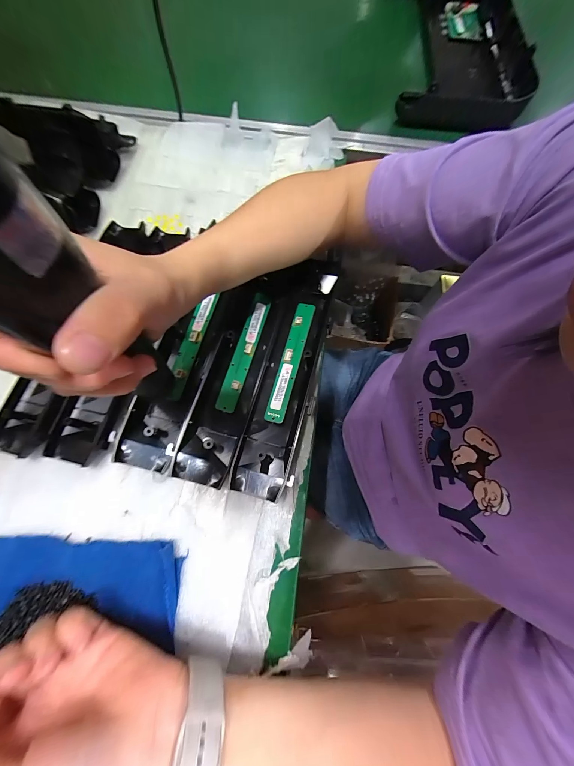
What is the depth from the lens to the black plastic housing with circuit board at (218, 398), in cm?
28.8
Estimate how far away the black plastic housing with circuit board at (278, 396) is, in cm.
30.1
